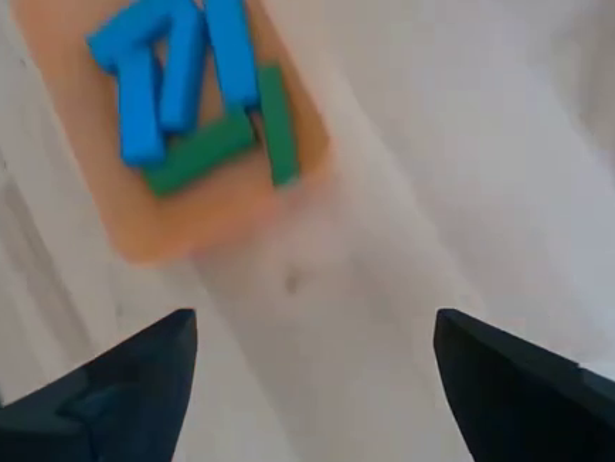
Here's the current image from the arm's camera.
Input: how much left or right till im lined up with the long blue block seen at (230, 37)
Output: Left: 3.8 centimetres
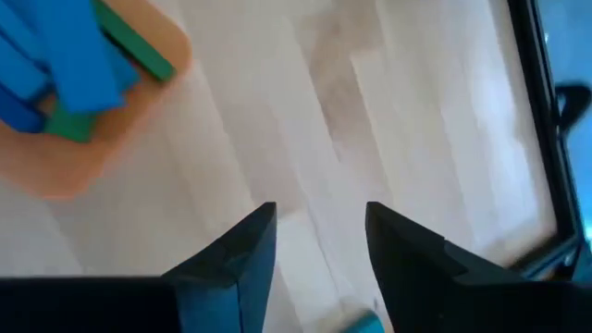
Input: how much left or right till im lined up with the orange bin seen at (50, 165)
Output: Left: 19.8 centimetres
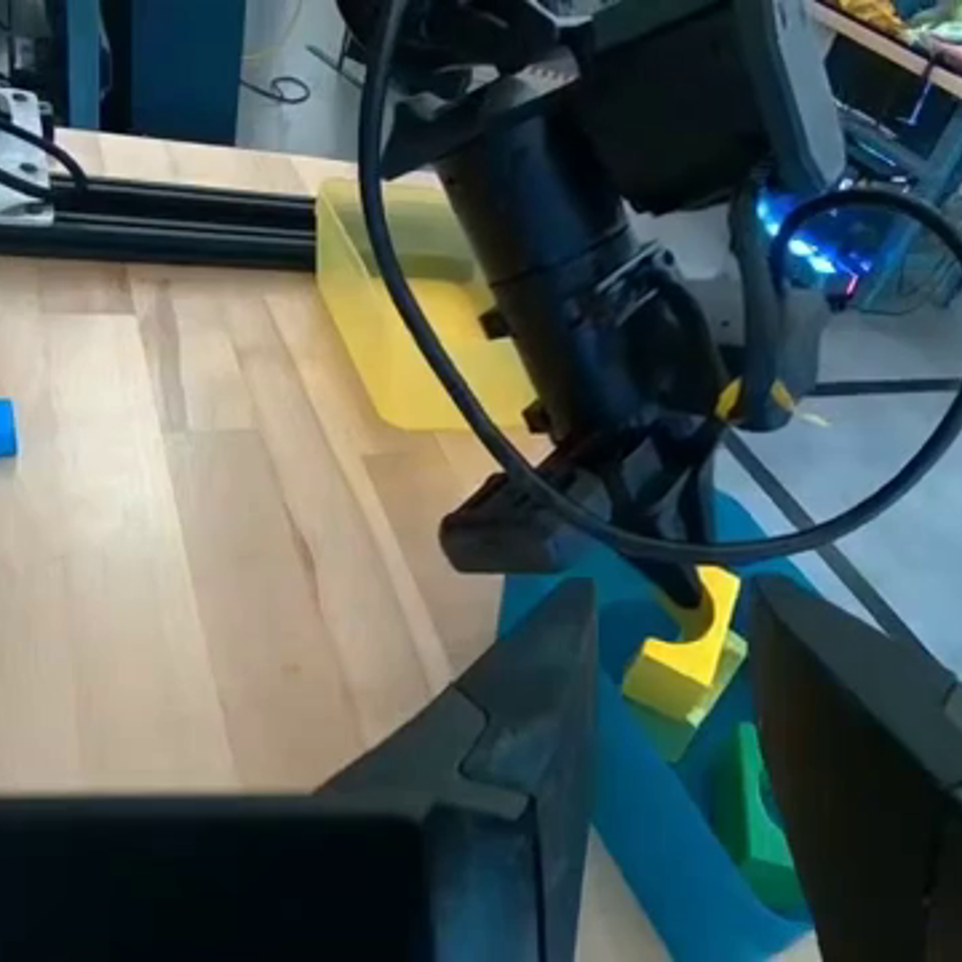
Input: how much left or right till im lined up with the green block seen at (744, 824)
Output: Right: 5.2 centimetres
